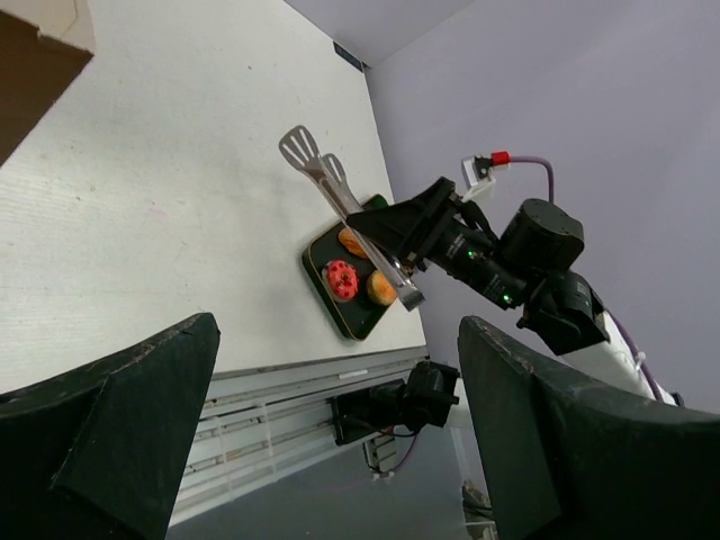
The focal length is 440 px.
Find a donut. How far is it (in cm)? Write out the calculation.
Position in the image: (339, 275)
Opposite edges: (332, 261), (350, 298)
Span in the image = sqrt((350 - 332)**2 + (298 - 261)**2) = 41 px
Real span ~ 6.6 cm
Distance from the camera = focal length * real span / span in the image = 440 * 6.6 / 41 = 70.8 cm
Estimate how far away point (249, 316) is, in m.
0.576
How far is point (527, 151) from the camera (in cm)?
87.2
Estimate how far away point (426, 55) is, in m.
1.017
